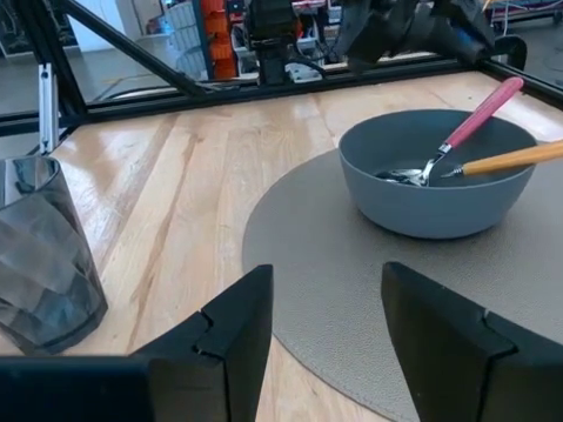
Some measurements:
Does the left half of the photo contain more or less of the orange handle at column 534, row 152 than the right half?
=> Less.
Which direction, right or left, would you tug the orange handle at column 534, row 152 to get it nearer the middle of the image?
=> Left.
